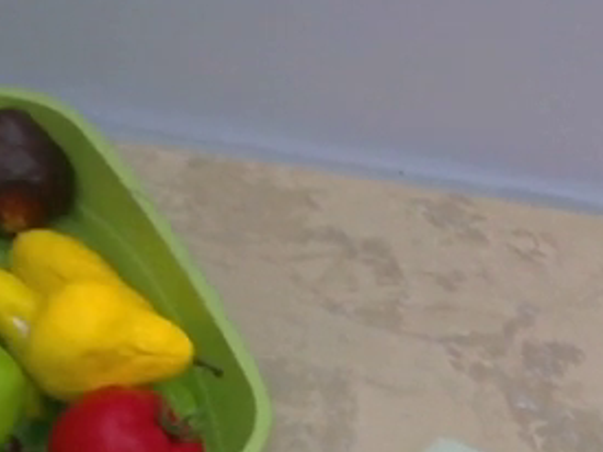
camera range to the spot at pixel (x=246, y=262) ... 77.5 centimetres
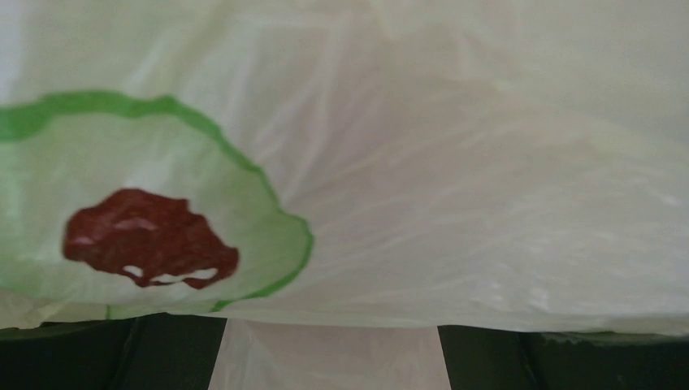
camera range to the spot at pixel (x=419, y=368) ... 21.7 centimetres
